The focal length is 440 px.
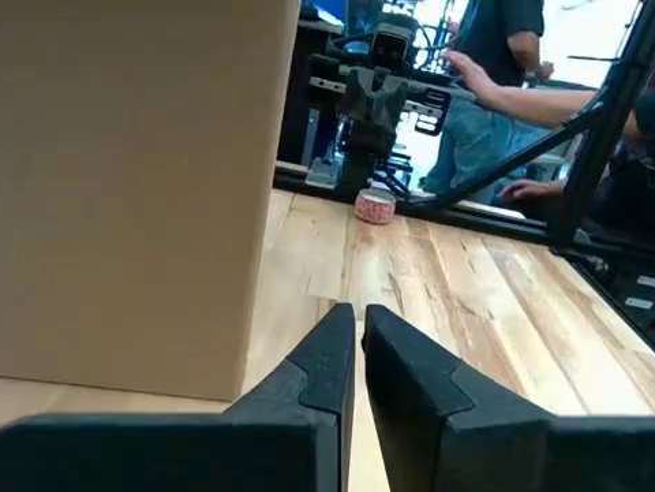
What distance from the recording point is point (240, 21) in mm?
184

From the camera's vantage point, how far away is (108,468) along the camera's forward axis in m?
0.03

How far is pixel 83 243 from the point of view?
22.2 cm

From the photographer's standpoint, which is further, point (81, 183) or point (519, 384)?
point (519, 384)

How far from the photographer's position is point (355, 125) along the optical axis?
58.2 centimetres

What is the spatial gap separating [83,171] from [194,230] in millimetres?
57

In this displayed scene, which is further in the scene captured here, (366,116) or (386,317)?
(366,116)

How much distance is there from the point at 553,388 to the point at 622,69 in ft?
1.55

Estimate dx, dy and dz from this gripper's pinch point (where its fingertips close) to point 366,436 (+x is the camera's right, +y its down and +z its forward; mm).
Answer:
(16, 101, 170)

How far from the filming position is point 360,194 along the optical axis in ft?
2.19

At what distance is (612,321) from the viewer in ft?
1.67

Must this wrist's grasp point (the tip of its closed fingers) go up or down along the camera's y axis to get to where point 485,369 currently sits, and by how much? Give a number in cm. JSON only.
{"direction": "down", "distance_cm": 8.4}

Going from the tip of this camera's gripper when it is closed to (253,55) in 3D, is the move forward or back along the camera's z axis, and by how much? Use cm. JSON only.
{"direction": "forward", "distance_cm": 8.1}

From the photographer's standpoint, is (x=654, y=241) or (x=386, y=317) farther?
(x=654, y=241)

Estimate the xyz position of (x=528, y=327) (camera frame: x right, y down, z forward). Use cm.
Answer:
(20.9, 8.4, 45.8)

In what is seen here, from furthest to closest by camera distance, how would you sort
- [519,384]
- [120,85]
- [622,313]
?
[622,313] > [519,384] > [120,85]

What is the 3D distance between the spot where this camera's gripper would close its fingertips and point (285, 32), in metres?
0.14

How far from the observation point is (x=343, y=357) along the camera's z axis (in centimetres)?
7.6

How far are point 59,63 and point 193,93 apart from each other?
5.4cm

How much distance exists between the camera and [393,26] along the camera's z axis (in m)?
0.57

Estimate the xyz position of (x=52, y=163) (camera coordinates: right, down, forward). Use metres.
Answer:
(-0.128, -0.038, 0.203)

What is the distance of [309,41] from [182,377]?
3.002 feet

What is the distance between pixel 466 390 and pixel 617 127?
0.70 metres

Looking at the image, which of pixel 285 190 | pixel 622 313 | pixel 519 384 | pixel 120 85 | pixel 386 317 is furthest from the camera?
pixel 285 190

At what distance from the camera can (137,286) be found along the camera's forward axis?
9.26 inches

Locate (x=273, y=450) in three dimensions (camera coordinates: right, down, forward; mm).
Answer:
(-4, 16, 34)

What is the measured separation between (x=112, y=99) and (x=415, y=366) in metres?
0.18
